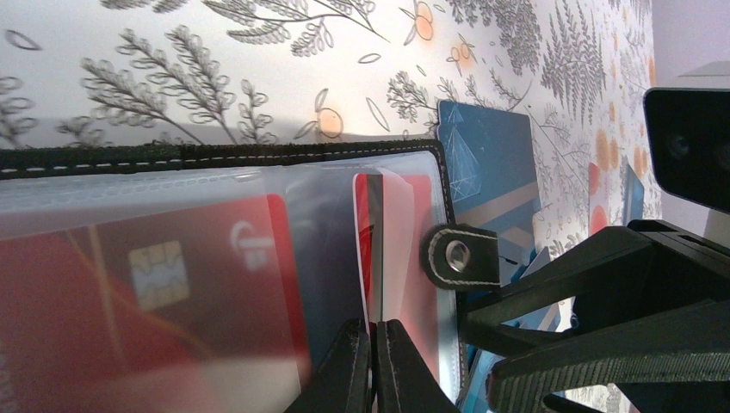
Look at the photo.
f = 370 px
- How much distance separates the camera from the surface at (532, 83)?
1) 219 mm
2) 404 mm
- 1
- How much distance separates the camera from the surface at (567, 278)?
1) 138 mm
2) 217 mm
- 1
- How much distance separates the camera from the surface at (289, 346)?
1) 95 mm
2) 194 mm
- 1
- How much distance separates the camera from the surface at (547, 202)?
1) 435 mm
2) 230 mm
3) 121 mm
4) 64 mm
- 2
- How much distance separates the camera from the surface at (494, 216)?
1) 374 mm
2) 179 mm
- 2
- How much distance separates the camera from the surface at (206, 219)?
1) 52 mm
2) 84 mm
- 2
